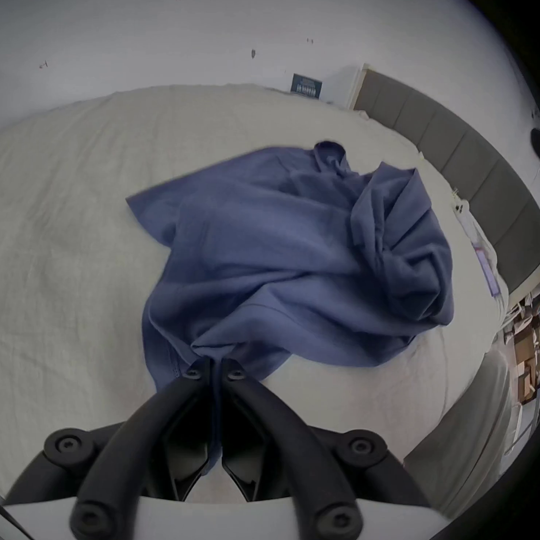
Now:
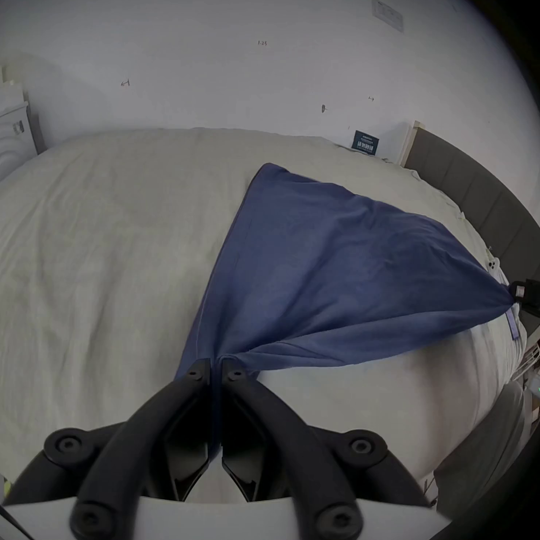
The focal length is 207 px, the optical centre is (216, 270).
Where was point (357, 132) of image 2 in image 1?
[295, 76]
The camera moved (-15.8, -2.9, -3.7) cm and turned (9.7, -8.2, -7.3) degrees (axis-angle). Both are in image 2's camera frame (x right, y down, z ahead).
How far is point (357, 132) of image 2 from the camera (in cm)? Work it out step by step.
Same point in image 1: (295, 76)
Lens distortion: too large to triangulate
Estimated depth ≈ 78.7 cm
